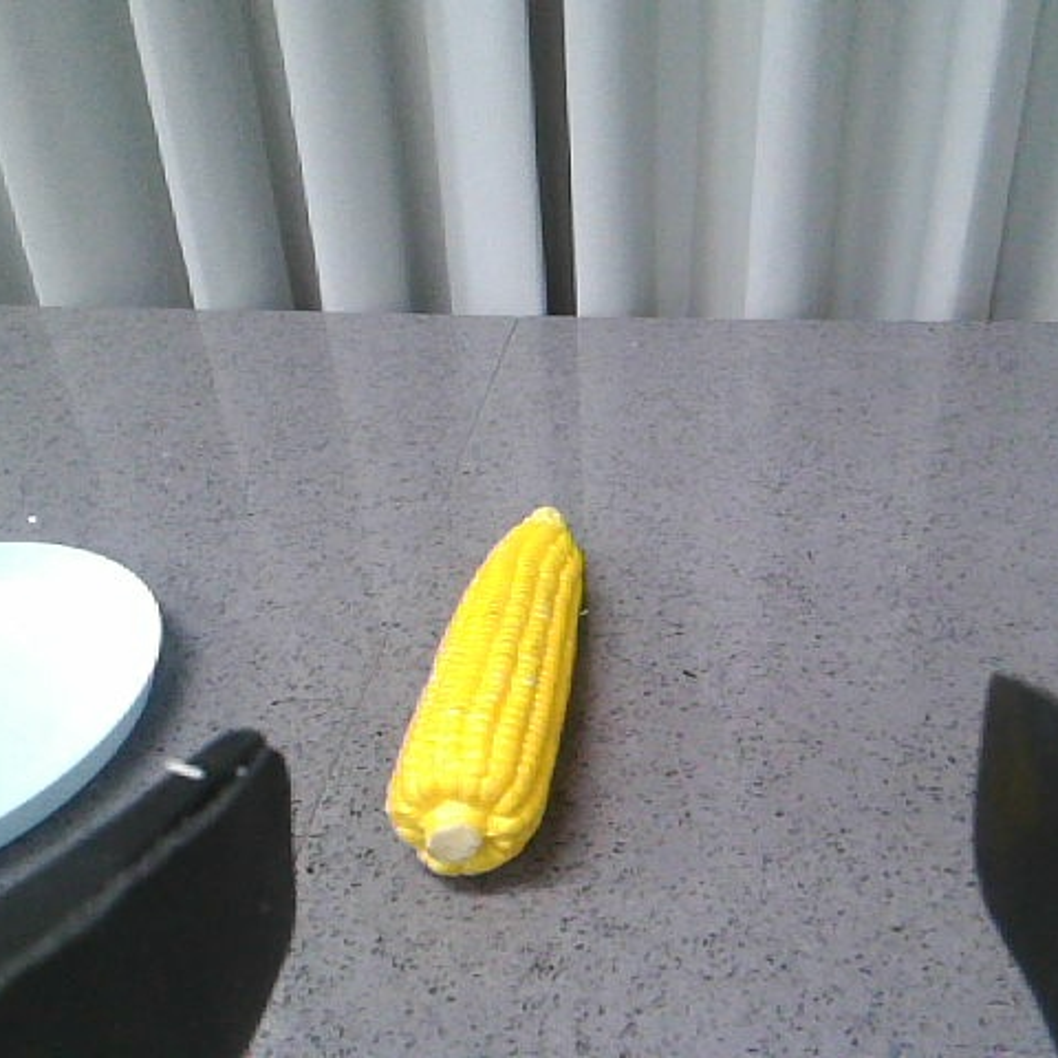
The corn is roughly 4.5 cm across.
Of the corn and the plate, the one with the larger depth is the plate.
